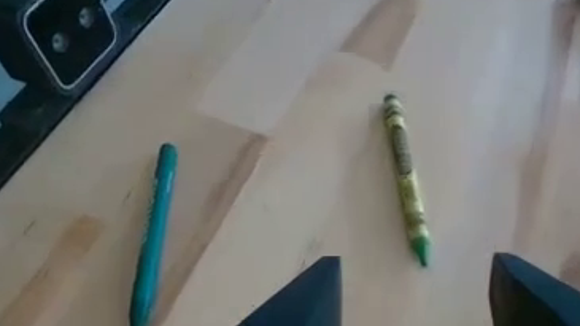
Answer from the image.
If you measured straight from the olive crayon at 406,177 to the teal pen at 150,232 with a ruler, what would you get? Roughly 0.113 meters in a straight line.
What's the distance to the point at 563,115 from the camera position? About 0.258 meters from the camera.
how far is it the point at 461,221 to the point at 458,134 I get 0.050 meters.
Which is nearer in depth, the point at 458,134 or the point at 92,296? That would be the point at 92,296.
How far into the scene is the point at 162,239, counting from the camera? Estimated at 0.221 meters.
